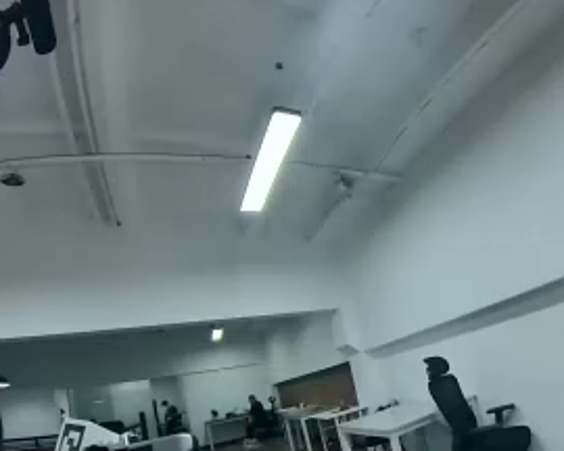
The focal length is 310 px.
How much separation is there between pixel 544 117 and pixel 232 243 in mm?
3623

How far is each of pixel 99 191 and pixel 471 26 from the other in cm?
371.1

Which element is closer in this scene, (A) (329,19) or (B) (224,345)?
(A) (329,19)

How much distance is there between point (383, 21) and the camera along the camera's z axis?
6.892 ft

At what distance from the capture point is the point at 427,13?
1.992 metres

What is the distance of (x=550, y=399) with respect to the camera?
1462mm

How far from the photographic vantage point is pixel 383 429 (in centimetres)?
193.2

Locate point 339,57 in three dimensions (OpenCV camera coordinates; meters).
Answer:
(0.363, -1.267, 2.314)

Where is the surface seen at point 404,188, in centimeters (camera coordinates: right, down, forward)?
(125.9, -42.8, 321.7)

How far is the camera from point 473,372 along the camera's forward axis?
7.277 feet

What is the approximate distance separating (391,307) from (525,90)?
248.7cm

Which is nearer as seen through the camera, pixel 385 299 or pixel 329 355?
pixel 385 299

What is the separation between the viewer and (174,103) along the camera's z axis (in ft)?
9.198

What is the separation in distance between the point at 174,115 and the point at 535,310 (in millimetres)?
3382

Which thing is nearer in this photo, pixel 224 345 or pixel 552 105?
pixel 552 105

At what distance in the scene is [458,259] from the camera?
2.384 m

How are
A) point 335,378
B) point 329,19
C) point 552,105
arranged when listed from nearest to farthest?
point 552,105 < point 329,19 < point 335,378

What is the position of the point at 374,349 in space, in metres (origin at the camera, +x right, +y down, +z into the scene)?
(1.117, 1.541, 3.602)

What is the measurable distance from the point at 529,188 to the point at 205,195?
326.5 cm

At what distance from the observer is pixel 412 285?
294.0 centimetres

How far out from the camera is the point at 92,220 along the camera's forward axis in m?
3.952

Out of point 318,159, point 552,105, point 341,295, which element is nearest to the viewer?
point 552,105

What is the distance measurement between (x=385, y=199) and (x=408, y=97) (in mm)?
1242
